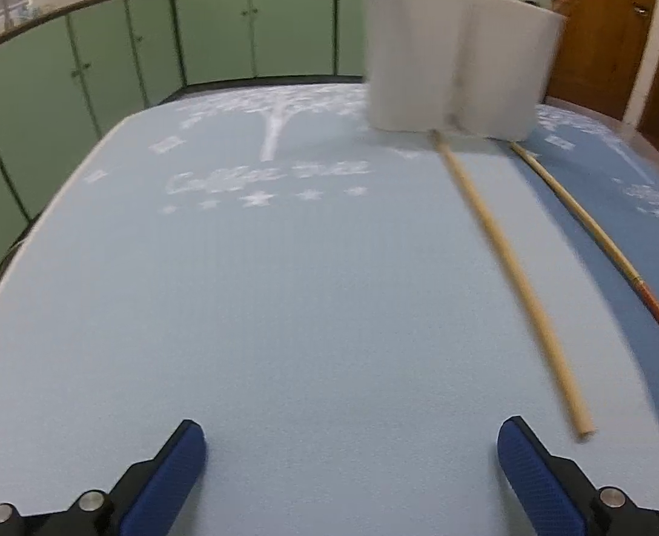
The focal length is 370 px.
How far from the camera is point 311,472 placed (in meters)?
0.106

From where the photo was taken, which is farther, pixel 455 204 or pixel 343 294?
pixel 455 204

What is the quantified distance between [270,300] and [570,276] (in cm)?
15.1

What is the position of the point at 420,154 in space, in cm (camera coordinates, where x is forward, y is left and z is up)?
(24.9, -6.2, 8.2)

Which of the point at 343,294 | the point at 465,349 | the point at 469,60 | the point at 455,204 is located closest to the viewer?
the point at 465,349

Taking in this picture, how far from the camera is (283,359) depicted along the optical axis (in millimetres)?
137

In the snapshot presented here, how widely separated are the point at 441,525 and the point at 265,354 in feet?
0.292

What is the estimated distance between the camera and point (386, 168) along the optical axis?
9.20 inches

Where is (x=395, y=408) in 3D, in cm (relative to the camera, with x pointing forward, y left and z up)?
(12.2, -2.3, -4.9)

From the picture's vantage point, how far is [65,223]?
21.2cm

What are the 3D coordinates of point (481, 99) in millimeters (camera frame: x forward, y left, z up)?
(259, -118, 139)

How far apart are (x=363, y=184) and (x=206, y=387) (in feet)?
0.482

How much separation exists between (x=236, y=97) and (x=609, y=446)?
396mm

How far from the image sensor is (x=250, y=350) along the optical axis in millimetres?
140

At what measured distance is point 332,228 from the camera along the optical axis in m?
0.191

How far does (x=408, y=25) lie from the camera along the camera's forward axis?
0.215 meters

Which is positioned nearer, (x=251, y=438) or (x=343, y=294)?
(x=251, y=438)

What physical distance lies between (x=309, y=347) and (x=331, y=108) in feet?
0.793

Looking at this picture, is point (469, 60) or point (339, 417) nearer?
point (339, 417)

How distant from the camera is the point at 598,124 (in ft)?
1.146

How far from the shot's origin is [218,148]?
0.865ft

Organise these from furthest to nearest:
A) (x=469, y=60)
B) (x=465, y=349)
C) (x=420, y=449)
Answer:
(x=469, y=60)
(x=465, y=349)
(x=420, y=449)

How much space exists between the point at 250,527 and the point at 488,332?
0.387ft
